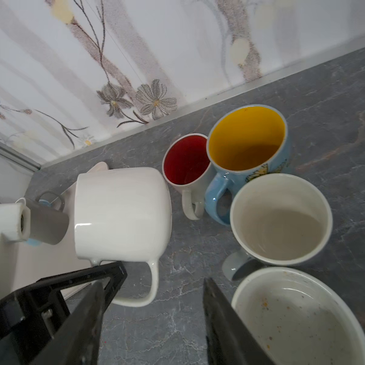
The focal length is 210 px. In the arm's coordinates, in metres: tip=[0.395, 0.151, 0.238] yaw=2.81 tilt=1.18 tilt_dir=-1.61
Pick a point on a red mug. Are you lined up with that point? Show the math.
Red mug: at (185, 161)
Spot straight below the gripper: (257, 316)
Offset right in the picture ≈ -0.043 m
Offset up in the picture ≈ 0.206 m
Picture right, in the arm's axes = (cos(yaw), sin(yaw)) = (cos(2.81), sin(2.81)) = (-0.946, 0.326)
Picture up, in the arm's axes = (-sin(yaw), cos(yaw)) = (-0.326, -0.946)
Move = offset right × picture right + offset up × picture up = -0.043 × (-0.946, 0.326) + 0.206 × (-0.326, -0.946) = (-0.026, -0.209) m
Goal = tip + move = (0.395, 0.151) + (-0.026, -0.209) = (0.369, -0.058) m
Distance to move = √((-0.026)² + (-0.209)²) = 0.211 m
Lined up (within 0.02 m)? 0.211 ≥ 0.02, so no
